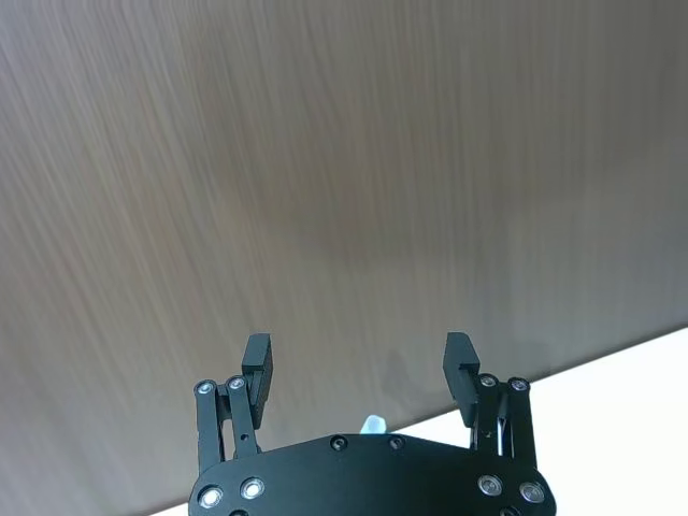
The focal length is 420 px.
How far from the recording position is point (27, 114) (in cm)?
24.8

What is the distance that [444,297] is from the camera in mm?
362

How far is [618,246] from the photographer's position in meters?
0.382

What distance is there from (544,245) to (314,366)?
0.733ft

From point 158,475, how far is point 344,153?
0.315 metres

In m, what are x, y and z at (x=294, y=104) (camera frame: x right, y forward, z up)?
(-0.032, 0.280, 0.103)

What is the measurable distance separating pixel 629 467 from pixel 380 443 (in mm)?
295

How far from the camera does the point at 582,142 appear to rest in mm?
335

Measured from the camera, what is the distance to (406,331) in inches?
14.44

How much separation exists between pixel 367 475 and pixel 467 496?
2.6 centimetres

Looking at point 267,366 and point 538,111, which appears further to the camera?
point 538,111

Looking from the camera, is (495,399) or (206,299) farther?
(206,299)

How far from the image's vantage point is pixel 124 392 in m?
0.328

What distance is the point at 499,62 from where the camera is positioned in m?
0.299

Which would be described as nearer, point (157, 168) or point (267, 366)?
point (267, 366)

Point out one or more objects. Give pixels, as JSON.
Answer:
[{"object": "straw", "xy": [374, 425]}]

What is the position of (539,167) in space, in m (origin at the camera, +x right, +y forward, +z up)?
(0.157, 0.336, 0.074)

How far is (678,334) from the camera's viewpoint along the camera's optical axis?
42.4 centimetres
